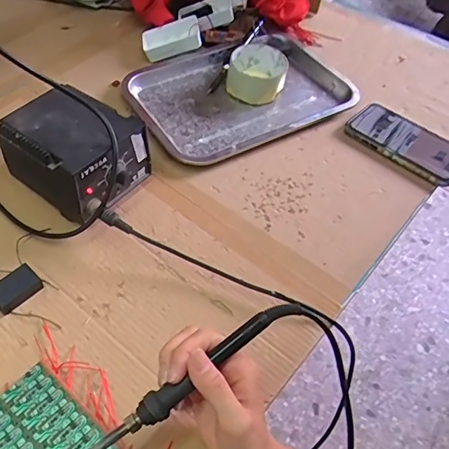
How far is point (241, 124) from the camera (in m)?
0.688
